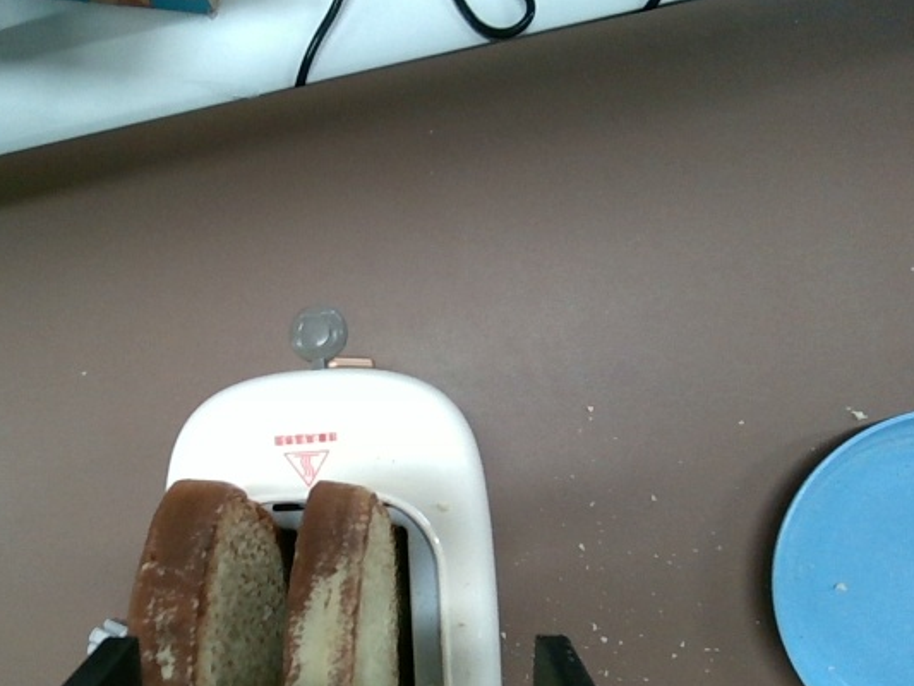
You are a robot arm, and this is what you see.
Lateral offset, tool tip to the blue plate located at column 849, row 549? Right: 27.8 cm.
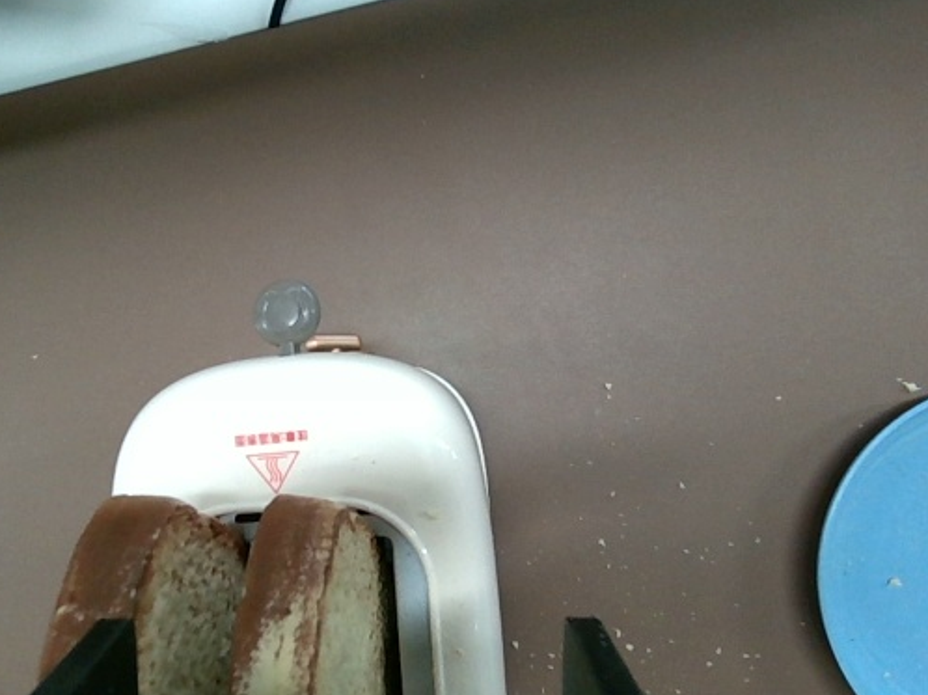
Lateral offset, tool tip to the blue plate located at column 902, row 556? Right: 26.5 cm.
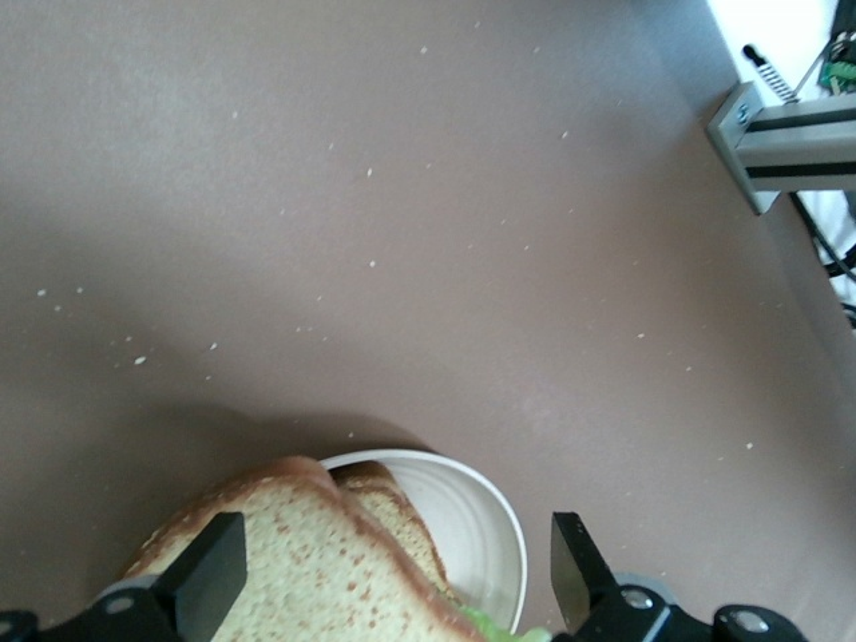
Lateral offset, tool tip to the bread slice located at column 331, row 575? Left: 2.8 cm.
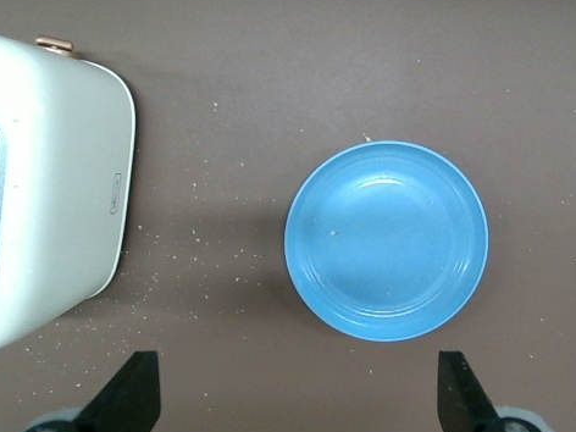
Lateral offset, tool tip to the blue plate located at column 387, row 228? Right: 6.7 cm.
